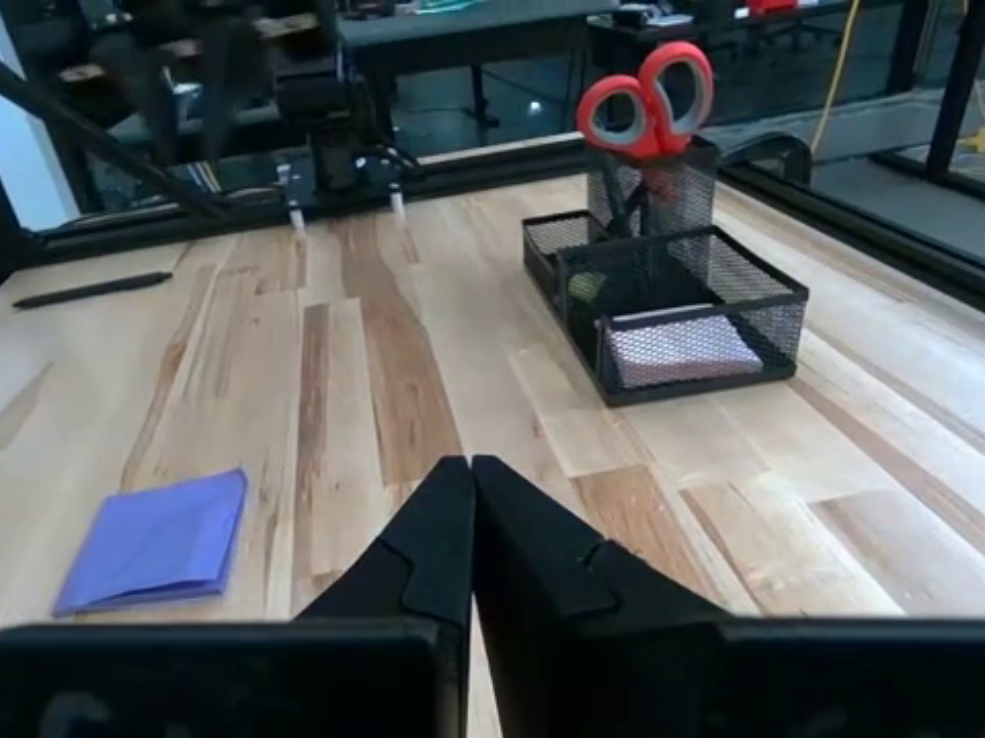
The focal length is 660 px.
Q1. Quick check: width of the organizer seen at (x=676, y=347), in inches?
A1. ~5.6 inches

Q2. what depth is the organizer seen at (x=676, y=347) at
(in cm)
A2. ~35.9 centimeters

